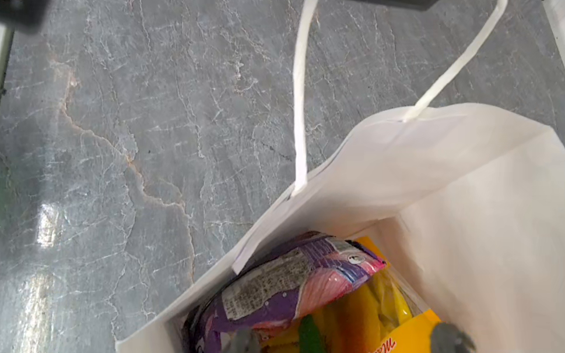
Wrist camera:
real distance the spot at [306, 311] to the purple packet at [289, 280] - 22 millimeters
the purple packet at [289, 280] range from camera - 265 millimeters
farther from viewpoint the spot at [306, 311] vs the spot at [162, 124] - the spot at [162, 124]
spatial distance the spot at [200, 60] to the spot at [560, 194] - 380 millimeters
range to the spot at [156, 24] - 458 millimeters
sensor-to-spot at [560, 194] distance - 181 millimeters
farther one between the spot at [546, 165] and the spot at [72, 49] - the spot at [72, 49]
